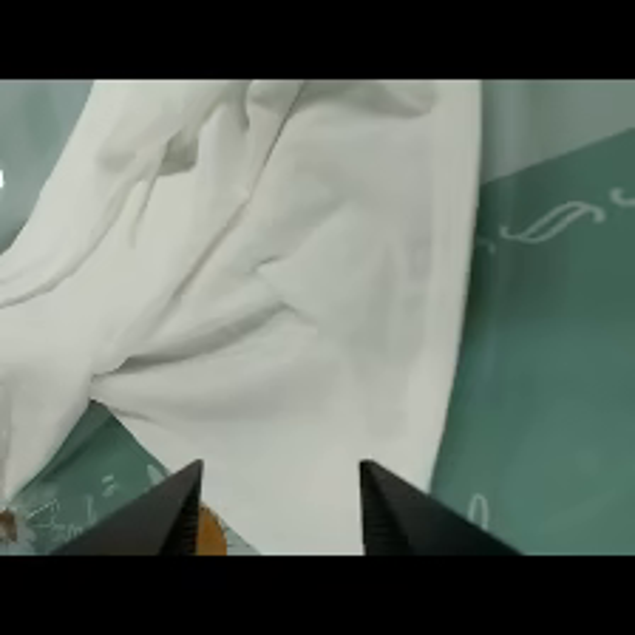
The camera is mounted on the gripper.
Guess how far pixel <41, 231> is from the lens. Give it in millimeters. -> 429 mm or so.
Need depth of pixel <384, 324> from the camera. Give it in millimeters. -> It's about 257 mm away.
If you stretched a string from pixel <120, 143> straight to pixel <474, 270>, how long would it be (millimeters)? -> Straight line: 222 mm.
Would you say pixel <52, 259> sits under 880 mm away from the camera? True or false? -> True.
